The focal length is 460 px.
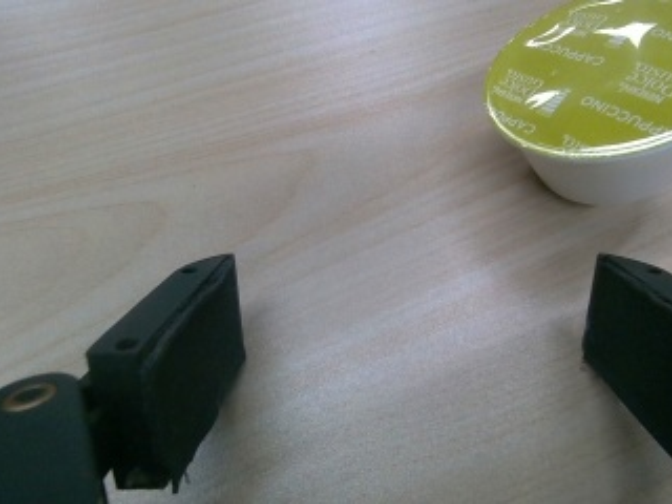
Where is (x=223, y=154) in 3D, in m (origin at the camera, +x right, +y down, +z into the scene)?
(-0.034, -0.030, 0.140)

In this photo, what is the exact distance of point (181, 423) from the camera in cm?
6.8

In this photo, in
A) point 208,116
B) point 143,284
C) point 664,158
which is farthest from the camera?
point 208,116

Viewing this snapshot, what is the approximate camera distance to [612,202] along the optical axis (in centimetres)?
11.3

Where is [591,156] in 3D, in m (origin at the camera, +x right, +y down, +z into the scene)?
(0.053, -0.020, 0.091)

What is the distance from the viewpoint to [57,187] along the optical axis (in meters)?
0.138

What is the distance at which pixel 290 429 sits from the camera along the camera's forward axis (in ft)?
0.334

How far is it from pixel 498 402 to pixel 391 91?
0.333ft

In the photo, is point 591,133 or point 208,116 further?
point 208,116

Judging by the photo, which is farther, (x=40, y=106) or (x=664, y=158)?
(x=40, y=106)

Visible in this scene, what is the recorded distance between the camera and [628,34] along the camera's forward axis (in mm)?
99

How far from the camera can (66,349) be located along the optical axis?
114 mm

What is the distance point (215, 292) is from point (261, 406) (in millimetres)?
38

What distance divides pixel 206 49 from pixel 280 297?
9.9 cm

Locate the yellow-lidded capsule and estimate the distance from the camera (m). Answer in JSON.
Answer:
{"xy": [624, 95], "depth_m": 0.094}

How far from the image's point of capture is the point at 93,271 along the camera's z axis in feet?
0.407

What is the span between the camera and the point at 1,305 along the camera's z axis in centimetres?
12.1

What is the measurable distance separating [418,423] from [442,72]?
0.113 metres
